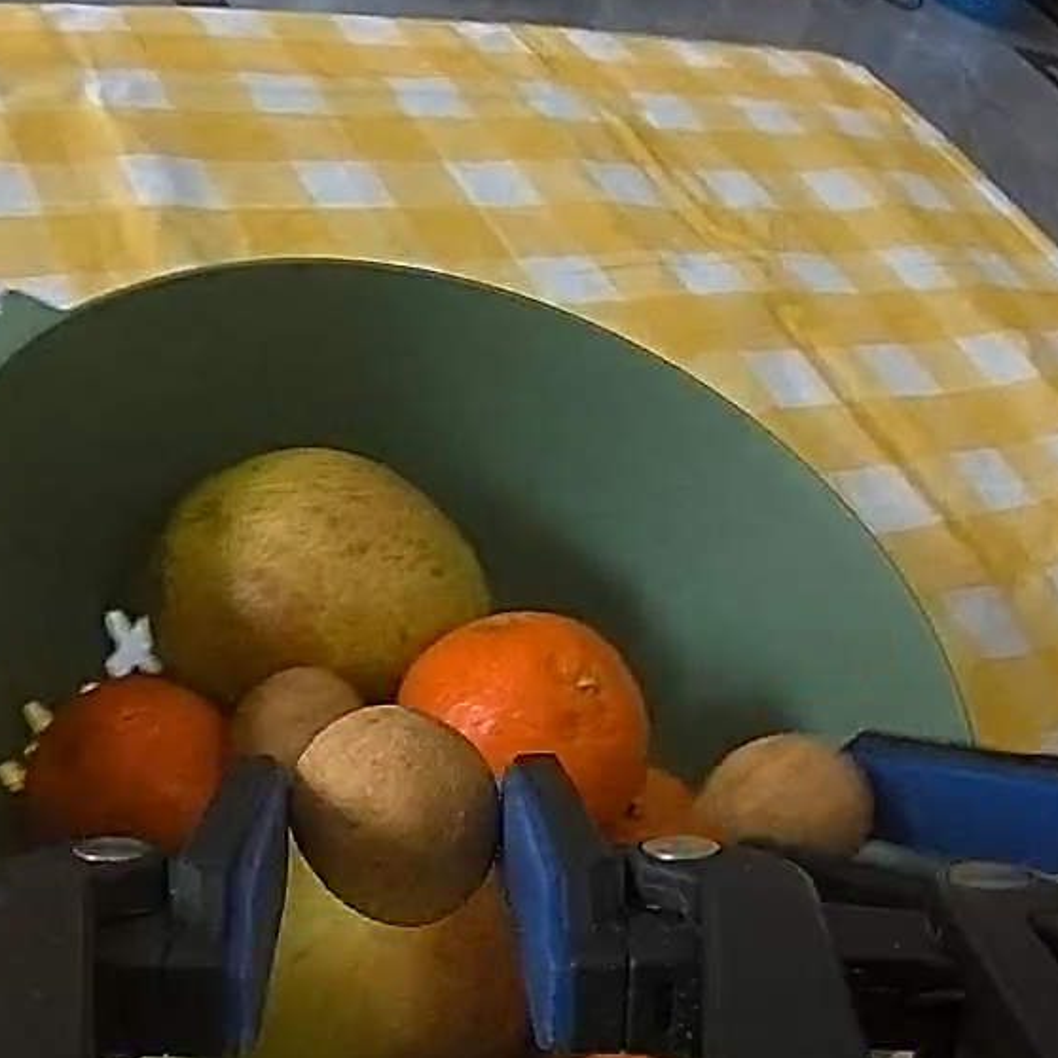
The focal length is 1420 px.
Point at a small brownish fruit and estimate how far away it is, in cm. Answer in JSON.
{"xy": [387, 793], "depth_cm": 14.3}
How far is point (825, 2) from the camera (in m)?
2.101
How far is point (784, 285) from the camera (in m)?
0.520
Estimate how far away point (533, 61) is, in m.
0.596
